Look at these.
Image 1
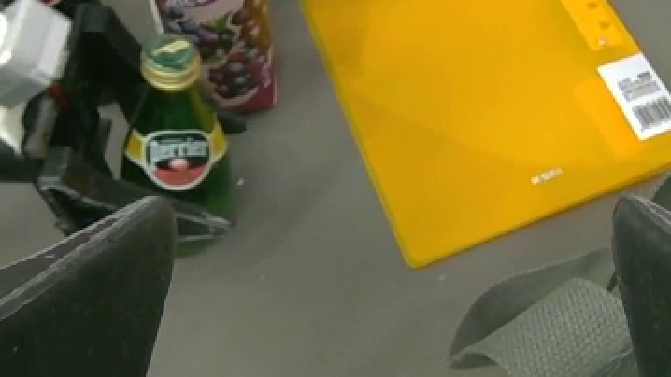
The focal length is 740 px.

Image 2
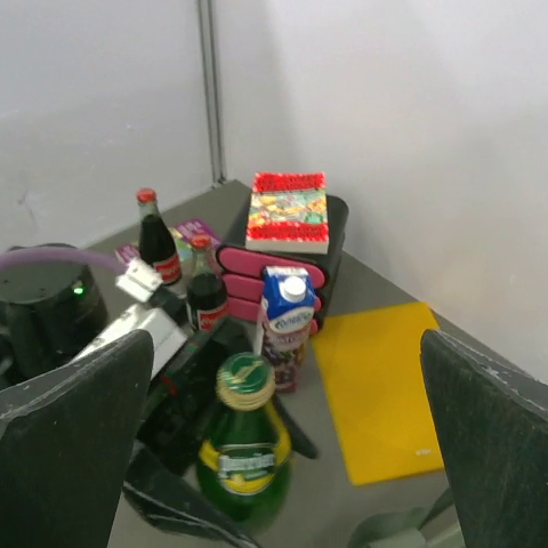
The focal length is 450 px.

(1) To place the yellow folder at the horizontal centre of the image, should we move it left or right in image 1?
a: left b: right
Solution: a
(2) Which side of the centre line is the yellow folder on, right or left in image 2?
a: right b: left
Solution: a
